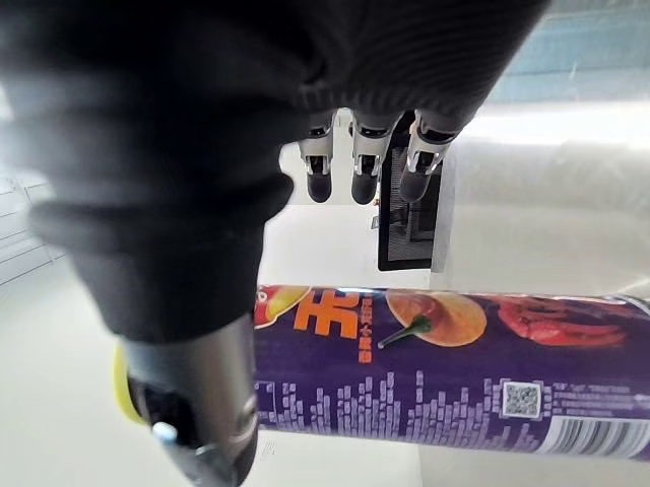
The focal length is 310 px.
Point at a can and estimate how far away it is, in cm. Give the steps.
Position in the image: (506, 372)
Opposite edges: (450, 446), (455, 293)
Apparent size = sqrt((455 - 450)^2 + (446 - 293)^2) = 153 px
Real size ≈ 6.7 cm
Distance = focal length * real size / apparent size = 310 * 6.7 / 153 = 13.6 cm
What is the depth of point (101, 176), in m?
0.048
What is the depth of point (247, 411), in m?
0.079
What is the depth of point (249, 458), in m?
0.086
